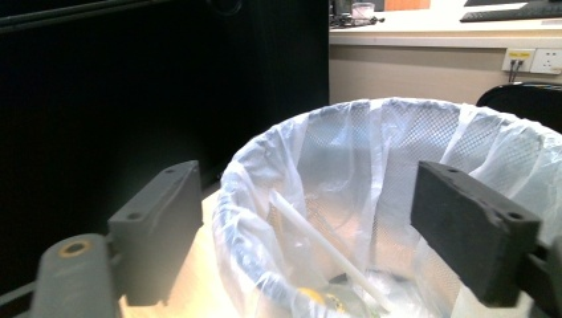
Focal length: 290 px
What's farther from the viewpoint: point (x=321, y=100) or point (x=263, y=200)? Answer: point (x=321, y=100)
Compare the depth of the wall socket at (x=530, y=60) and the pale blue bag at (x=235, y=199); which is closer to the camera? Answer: the pale blue bag
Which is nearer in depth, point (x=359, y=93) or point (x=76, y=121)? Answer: point (x=76, y=121)
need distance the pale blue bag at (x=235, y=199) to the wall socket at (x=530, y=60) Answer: 53.1 inches
